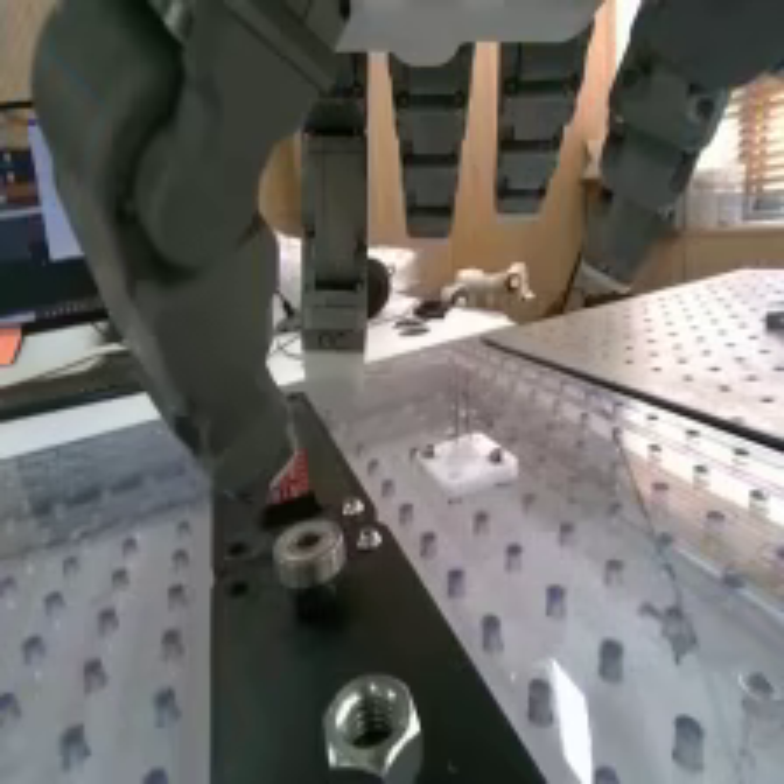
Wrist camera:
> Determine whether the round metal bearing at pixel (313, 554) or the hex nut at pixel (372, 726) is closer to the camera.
The hex nut.
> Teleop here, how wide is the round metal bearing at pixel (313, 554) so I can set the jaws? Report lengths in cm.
Approx. 2.2 centimetres.
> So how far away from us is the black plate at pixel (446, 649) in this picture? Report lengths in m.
Approx. 0.133 metres.
